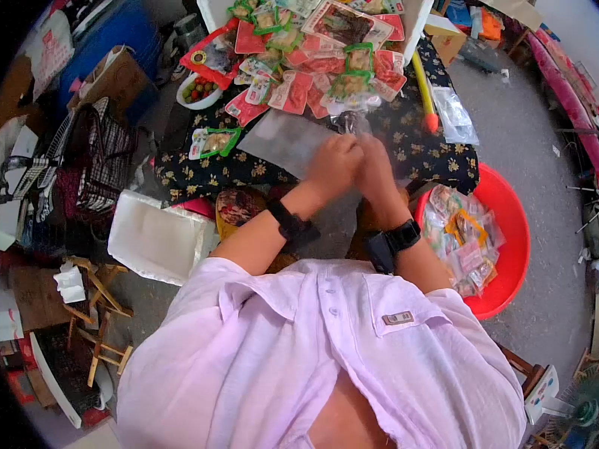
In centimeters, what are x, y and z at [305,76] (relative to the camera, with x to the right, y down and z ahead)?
(0.6, -36.8, 48.5)

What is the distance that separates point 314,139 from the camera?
46.4 centimetres

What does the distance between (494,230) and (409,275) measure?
913mm

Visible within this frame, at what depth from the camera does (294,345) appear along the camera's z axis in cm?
18.3

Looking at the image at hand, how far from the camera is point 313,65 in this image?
47.5 cm

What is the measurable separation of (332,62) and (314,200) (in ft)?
1.30

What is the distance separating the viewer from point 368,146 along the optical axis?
0.33 m

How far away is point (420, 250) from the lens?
1.045ft

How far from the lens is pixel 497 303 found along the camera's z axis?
672mm

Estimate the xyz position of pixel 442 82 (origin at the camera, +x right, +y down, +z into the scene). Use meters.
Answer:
(0.408, -0.421, 0.477)

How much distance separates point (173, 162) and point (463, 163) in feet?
2.34

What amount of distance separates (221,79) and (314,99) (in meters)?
0.23

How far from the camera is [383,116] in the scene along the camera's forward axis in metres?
0.47

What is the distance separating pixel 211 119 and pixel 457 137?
23.69 inches

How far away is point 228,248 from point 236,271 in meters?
0.05

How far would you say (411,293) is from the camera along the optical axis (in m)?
0.25

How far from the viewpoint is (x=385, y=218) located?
33.7 cm

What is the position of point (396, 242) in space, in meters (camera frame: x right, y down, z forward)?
(0.145, 0.028, 0.324)
